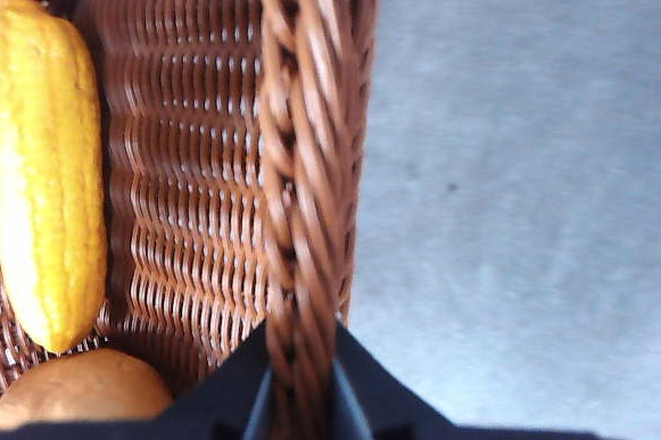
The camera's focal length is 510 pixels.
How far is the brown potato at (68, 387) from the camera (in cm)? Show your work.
Physical size ≈ 5.9 cm
Opposite edges: (5, 393), (161, 380)
Apparent size = √((161 - 5)² + (393 - 380)²) = 157 px
Depth = focal length × physical size / apparent size = 510 × 5.9 / 157 = 19.2 cm
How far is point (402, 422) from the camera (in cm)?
8.0
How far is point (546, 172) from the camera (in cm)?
26.1
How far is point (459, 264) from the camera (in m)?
0.286
